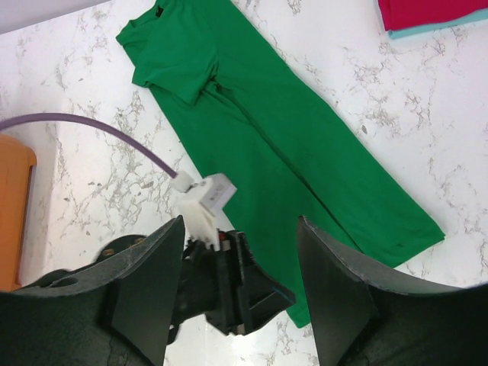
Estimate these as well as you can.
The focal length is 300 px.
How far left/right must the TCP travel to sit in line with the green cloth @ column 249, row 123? 0.015 meters right
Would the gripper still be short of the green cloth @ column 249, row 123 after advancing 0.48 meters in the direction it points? no
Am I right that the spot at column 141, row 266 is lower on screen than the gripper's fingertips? yes
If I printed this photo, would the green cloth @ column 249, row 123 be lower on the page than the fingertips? no
